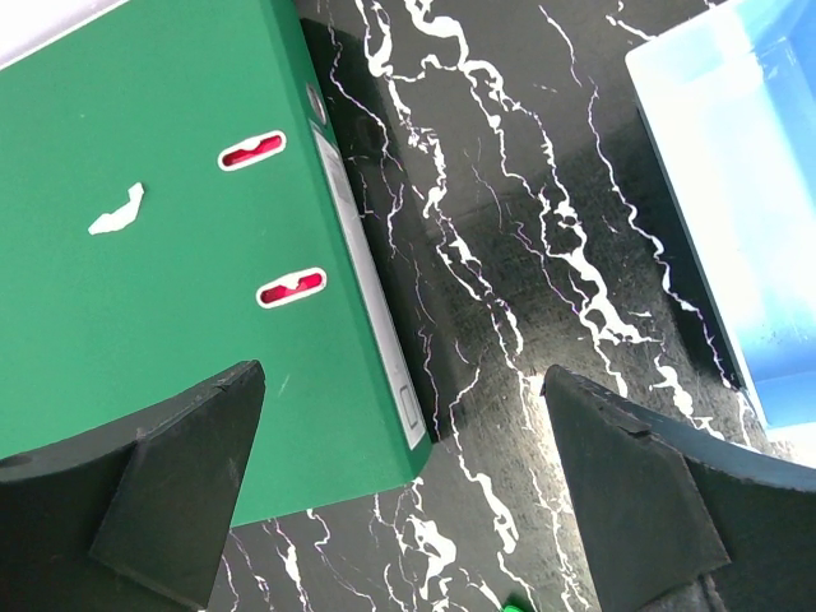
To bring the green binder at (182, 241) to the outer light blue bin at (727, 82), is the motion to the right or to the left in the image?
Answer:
right
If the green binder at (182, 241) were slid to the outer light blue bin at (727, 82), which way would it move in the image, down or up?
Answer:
up
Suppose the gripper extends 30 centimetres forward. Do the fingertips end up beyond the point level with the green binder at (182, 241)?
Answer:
yes
